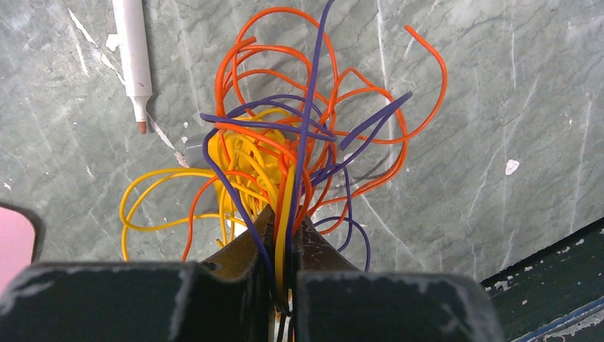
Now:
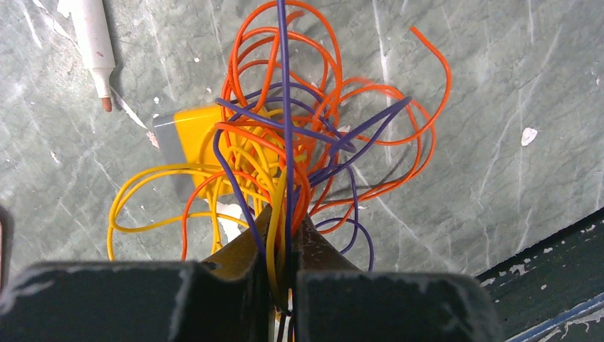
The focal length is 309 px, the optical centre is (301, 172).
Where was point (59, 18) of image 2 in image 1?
[106, 52]
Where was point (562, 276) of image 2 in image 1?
[541, 293]
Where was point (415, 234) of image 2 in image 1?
[410, 250]
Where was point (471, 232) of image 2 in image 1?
[460, 250]
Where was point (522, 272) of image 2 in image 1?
[505, 288]
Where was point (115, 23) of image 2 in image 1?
[155, 58]
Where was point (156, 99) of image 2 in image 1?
[185, 123]
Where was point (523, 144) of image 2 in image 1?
[507, 173]
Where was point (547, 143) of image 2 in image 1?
[527, 173]
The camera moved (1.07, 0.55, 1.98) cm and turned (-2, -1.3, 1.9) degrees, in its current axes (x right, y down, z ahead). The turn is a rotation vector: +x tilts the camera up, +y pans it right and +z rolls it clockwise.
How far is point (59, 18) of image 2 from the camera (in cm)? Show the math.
Match in image 1: (106, 52)
Lens distortion: small
With the camera's turn undone = (106, 52) rotated by (2, 1.3, -1.9) degrees = (109, 48)
Disparity in x = 109 - 59 = 50 px
Pixels from centre = 109 - 301 = -192 px
Depth = (focal length × move right - pixels from centre × move ahead) / disparity = (309 × 1.07 - (-192) × 1.98) / 50 = (330.63 - (-380.16)) / 50 = 710.79 / 50 = 14.2 cm
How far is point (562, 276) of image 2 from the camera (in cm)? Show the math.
Match in image 1: (541, 293)
Lens distortion: small
With the camera's turn undone = (541, 293) rotated by (2, 1.3, -1.9) degrees = (553, 275)
Disparity in x = 553 - 562 = -9 px, too small to triangulate
Estimated depth ≈ 20.8 cm
